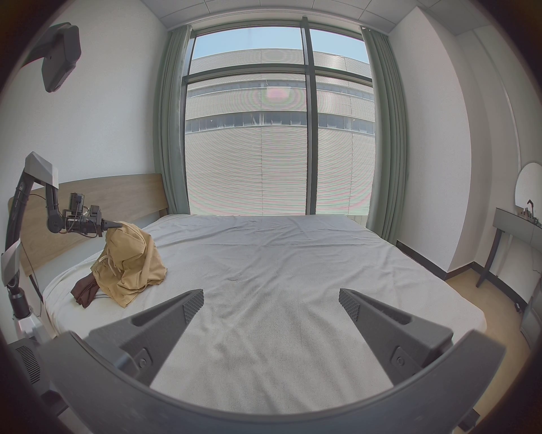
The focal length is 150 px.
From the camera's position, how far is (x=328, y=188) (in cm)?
146.8

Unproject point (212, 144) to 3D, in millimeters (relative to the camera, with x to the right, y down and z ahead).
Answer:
(-635, -792, 1440)

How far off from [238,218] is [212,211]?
45.6 centimetres

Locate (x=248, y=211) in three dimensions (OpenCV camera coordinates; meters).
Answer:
(-0.248, -0.064, 1.613)

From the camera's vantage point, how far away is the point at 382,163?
4.045 feet

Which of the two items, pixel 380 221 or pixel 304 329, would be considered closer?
pixel 304 329

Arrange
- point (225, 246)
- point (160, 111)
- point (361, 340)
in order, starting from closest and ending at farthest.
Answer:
point (361, 340)
point (225, 246)
point (160, 111)

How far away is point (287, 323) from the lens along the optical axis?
0.349 meters

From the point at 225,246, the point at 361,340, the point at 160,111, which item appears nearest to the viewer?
the point at 361,340

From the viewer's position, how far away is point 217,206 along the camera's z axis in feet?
5.217

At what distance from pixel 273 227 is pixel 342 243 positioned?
0.520 m

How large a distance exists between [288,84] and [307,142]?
737mm

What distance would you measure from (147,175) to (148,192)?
164 mm

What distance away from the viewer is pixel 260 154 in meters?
1.479

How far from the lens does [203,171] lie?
59.10 inches

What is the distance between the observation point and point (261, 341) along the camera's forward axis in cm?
29.8

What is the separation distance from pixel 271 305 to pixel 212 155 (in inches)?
61.29

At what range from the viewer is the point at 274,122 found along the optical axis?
1.398m

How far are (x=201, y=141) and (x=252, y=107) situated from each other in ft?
2.197

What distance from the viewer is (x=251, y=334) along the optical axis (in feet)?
1.044

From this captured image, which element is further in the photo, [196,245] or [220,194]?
[220,194]

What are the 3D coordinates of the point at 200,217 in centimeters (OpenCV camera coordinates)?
(-70.5, 0.2, 139.2)

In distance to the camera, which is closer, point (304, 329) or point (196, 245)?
point (304, 329)
